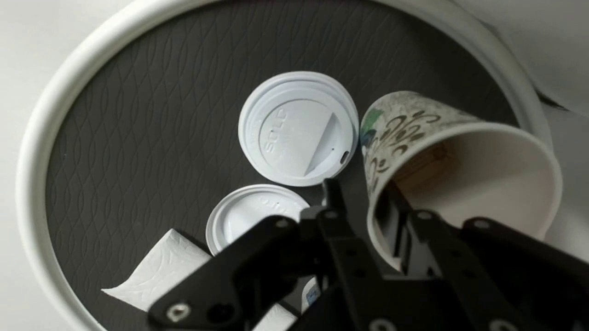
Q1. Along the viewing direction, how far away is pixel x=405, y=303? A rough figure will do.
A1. 8cm

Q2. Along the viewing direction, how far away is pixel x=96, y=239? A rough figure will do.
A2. 29cm

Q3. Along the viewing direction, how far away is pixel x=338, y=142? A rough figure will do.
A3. 25cm

